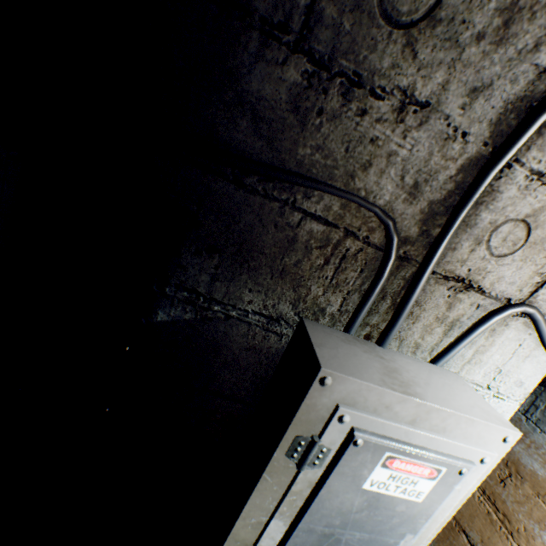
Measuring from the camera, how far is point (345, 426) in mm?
630

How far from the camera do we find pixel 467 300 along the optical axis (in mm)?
883

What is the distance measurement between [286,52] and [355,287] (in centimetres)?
62

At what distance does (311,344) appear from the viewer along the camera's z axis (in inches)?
26.6

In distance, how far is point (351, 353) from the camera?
0.72 meters

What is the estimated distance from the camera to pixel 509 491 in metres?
1.85

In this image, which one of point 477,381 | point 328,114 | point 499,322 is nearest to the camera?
point 328,114

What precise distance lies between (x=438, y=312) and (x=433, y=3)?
78cm

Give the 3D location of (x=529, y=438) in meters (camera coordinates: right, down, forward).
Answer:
(1.74, 1.12, 1.86)

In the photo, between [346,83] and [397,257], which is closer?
[346,83]

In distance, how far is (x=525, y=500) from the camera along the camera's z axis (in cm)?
176

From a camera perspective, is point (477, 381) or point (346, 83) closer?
point (346, 83)

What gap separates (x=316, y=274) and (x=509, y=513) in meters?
2.36

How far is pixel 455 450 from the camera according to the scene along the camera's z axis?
682 mm

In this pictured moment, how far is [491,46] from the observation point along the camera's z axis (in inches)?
21.0

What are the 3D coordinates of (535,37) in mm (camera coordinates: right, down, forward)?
(494, -443, 514)

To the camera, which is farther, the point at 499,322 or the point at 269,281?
the point at 499,322

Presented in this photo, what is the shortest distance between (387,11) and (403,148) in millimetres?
264

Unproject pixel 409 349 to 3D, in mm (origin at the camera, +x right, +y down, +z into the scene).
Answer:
(469, 262, 936)

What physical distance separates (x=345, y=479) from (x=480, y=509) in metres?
2.21

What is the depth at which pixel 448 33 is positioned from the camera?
0.53 metres

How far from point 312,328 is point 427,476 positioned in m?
0.45

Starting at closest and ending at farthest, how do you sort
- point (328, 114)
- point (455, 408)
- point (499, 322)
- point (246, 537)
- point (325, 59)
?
point (325, 59) → point (328, 114) → point (455, 408) → point (246, 537) → point (499, 322)
